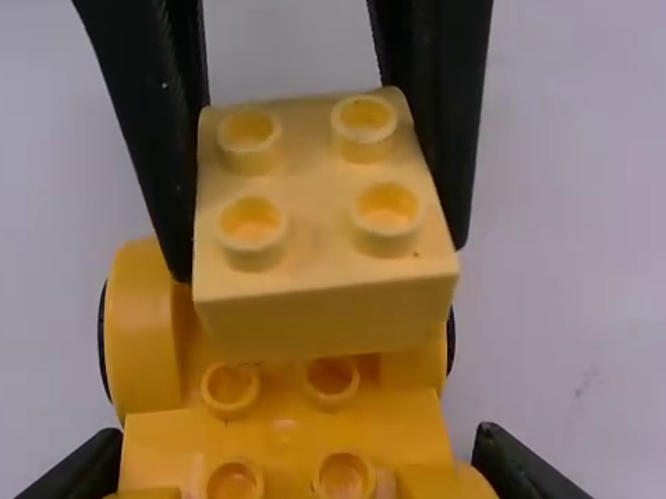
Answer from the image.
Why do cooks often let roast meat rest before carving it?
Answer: Resting helps the meat hold on to more of its juices when it's cut.
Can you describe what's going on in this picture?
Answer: Two black gripper fingers are on either side of a pale yellow building block, above a deeper orange-yellow studded toy piece with rounded sides, against a plain whitish surface.
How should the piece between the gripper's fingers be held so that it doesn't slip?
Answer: Grip it firmly and evenly by its two opposite flat sides, keeping it level.
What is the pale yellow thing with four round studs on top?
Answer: It's a toy building block.
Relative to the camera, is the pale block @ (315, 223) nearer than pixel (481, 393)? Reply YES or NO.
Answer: YES.
